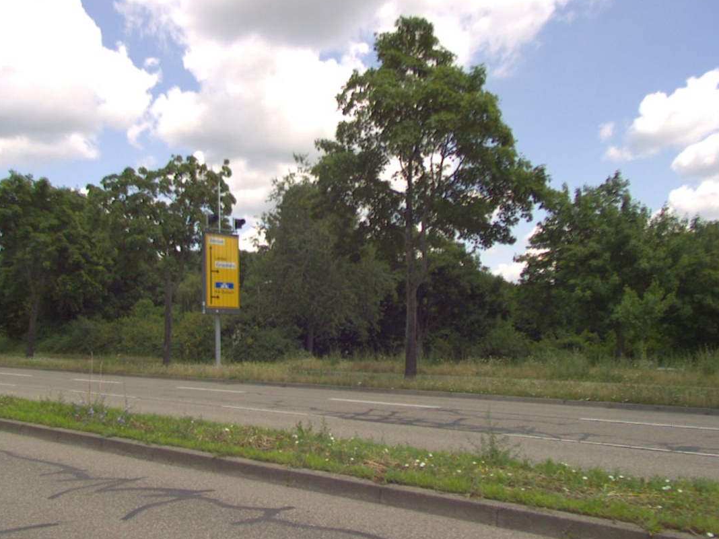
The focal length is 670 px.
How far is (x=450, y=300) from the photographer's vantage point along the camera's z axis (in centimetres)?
4177

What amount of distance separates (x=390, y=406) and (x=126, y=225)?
15.5 metres

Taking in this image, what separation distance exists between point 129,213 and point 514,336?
3160 cm

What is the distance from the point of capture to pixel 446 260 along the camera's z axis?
1690 inches

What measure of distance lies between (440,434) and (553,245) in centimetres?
3024

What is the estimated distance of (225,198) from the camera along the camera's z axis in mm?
30142

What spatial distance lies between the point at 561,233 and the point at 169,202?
20927 mm

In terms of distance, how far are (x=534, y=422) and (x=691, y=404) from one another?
4806mm

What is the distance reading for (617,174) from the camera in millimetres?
38506

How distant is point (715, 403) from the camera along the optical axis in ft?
50.9

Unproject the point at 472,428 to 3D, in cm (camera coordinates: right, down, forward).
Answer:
(187, 262, 1151)

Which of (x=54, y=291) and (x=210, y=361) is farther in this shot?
(x=54, y=291)

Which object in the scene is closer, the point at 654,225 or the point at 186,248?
the point at 186,248

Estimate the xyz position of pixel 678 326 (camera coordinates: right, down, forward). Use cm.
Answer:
(1647, 299, 3732)

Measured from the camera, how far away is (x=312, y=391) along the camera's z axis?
2118cm

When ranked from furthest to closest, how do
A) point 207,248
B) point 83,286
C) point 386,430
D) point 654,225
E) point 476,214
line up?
1. point 654,225
2. point 83,286
3. point 207,248
4. point 476,214
5. point 386,430

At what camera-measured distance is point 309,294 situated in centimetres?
3408

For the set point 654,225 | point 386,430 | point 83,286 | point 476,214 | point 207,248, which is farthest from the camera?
point 654,225

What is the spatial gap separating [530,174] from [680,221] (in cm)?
1938

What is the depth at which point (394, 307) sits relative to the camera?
140 feet

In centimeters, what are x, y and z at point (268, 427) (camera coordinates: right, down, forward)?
(-149, 251, 1077)

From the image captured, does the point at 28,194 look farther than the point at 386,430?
Yes

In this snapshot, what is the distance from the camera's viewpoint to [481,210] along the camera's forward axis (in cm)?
1952
